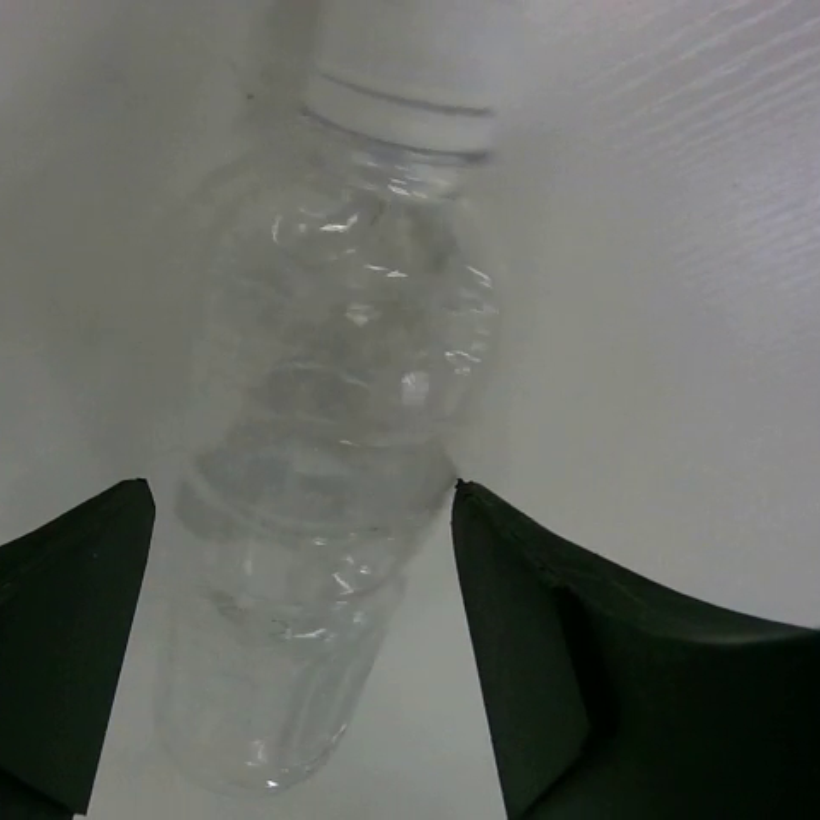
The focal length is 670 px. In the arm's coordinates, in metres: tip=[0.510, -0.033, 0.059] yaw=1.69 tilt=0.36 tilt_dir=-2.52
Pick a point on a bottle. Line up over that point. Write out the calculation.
Bottle: pixel (351, 311)
Where the gripper would land: (324, 406)
Gap right in the picture ≈ 0.007 m
Gap up in the picture ≈ 0.027 m
Picture right, in the arm's axes = (cos(yaw), sin(yaw)) = (cos(1.69), sin(1.69)) = (-0.119, 0.993)
Picture up, in the arm's axes = (-sin(yaw), cos(yaw)) = (-0.993, -0.119)
Move = gap right * picture right + gap up * picture up = 0.007 * (-0.119, 0.993) + 0.027 * (-0.993, -0.119) = (-0.028, 0.004) m
Target = tip + move = (0.510, -0.033) + (-0.028, 0.004) = (0.482, -0.029) m
Length of the move = sqrt((-0.028)^2 + 0.004^2) = 0.028 m
Already lined up (within 0.02 m)? 0.028 >= 0.02, so no
